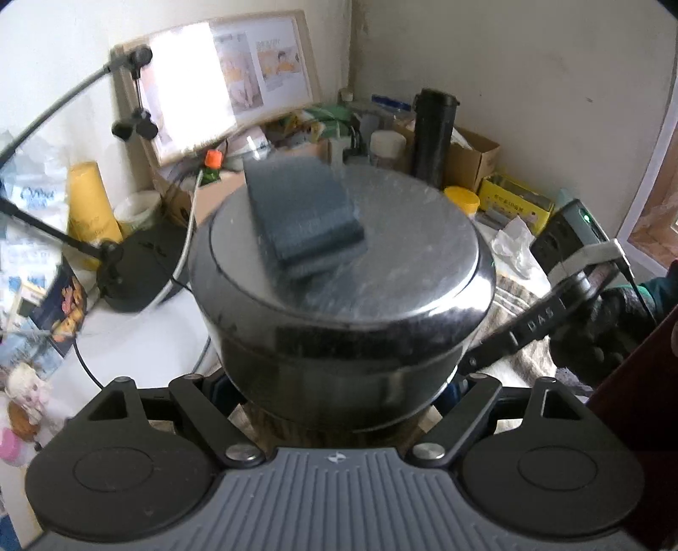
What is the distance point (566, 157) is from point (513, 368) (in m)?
0.434

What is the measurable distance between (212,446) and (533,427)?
0.251 feet

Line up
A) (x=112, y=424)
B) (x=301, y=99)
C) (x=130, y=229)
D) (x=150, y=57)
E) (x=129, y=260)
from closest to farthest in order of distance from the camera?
(x=112, y=424)
(x=150, y=57)
(x=129, y=260)
(x=130, y=229)
(x=301, y=99)

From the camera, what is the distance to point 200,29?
14.42 inches

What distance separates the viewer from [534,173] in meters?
0.516

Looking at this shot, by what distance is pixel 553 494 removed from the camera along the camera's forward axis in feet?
0.128

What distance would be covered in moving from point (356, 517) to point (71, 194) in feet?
1.590

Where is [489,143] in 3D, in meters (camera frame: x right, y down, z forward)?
(0.313, -0.282, 0.544)

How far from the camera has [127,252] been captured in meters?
0.387

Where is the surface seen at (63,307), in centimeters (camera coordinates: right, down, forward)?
(-33.7, 3.0, 28.6)

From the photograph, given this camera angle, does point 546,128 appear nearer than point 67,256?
No

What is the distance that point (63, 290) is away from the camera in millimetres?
288

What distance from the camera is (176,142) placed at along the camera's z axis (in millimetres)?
436

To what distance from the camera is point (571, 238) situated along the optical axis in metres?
0.197

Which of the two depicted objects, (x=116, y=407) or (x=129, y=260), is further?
(x=129, y=260)

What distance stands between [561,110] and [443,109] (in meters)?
0.256

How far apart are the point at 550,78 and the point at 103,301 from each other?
817mm

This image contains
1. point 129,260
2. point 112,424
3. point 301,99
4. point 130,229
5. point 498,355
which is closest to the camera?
point 112,424

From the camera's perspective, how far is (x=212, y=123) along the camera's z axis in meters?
0.468

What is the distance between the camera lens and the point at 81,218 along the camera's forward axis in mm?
340

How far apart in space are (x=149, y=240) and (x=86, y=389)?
0.781 feet

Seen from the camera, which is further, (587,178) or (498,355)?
(587,178)

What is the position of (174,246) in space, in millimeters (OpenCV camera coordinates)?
(-224, -50, 402)
